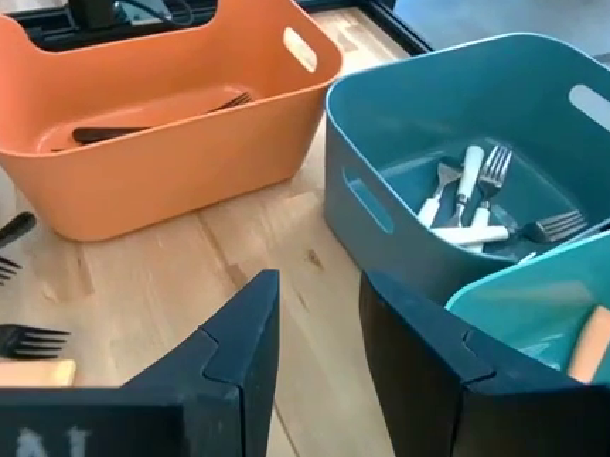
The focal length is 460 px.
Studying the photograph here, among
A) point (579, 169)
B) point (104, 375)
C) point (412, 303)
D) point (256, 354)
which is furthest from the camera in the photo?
point (579, 169)

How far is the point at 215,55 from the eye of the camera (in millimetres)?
474

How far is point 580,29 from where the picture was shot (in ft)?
8.547

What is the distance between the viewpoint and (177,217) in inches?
15.80

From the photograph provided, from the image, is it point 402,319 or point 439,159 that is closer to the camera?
point 402,319

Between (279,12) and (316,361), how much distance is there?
0.319 m

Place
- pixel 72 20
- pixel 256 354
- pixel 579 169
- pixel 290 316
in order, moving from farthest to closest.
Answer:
pixel 72 20 → pixel 579 169 → pixel 290 316 → pixel 256 354

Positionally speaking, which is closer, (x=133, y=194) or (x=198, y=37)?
(x=133, y=194)

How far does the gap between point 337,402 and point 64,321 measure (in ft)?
0.672

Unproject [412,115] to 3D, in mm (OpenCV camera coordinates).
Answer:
(100, -106, 432)

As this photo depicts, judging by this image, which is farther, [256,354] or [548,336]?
[548,336]

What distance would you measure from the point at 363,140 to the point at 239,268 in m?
0.160

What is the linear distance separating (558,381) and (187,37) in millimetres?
466

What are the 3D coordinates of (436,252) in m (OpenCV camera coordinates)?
(0.078, 0.014, 0.279)

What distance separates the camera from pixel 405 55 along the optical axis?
61.1 cm

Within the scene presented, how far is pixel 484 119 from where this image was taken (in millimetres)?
486

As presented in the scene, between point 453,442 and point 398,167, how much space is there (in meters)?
0.415

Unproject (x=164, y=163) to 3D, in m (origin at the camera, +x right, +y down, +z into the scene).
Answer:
(-0.101, -0.047, 0.327)

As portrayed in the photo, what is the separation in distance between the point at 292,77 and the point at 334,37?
211mm

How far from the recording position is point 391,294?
9.2 cm

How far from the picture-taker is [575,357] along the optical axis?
356mm

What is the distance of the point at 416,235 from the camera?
28.6 centimetres

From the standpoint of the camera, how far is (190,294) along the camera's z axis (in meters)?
0.358
